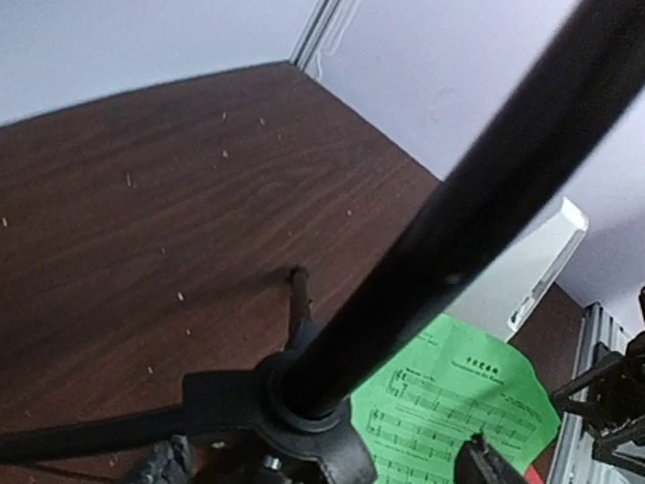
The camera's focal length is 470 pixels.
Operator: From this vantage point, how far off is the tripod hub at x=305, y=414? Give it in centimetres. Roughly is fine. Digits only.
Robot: 13
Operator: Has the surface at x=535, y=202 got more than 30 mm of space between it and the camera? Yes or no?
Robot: yes
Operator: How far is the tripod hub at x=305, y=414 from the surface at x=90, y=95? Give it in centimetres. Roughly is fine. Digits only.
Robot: 53
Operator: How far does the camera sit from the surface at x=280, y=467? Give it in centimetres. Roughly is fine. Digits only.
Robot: 13
